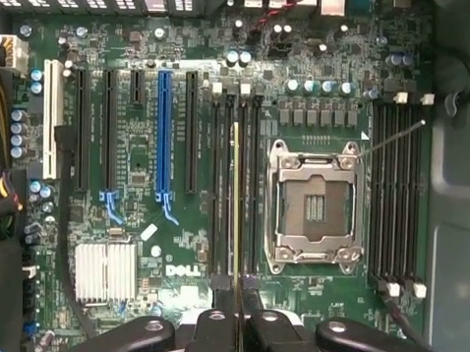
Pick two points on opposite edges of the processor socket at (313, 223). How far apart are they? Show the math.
True size: about 8.4 cm
Edges: (313, 262), (314, 153)
Size in the image = sqrt((314 - 313)^2 + (262 - 153)^2) = 109 px
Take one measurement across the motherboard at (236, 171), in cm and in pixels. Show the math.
True size: about 30.6 cm
Edges: (30, 185), (429, 158)
Size in the image = sqrt((429 - 30)^2 + (185 - 158)^2) = 400 px
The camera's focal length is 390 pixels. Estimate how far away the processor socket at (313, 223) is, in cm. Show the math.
Distance = focal length * true size / size in the image = 390 * 8.4 / 109 = 30.1 cm
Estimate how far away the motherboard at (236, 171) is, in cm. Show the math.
Distance = focal length * true size / size in the image = 390 * 30.6 / 400 = 29.8 cm
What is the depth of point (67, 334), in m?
0.298
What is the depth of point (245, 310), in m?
0.124
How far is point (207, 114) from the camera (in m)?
0.295
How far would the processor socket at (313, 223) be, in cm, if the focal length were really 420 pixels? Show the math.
Distance = focal length * true size / size in the image = 420 * 8.4 / 109 = 32.4 cm
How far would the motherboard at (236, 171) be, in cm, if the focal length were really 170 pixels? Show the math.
Distance = focal length * true size / size in the image = 170 * 30.6 / 400 = 13.0 cm
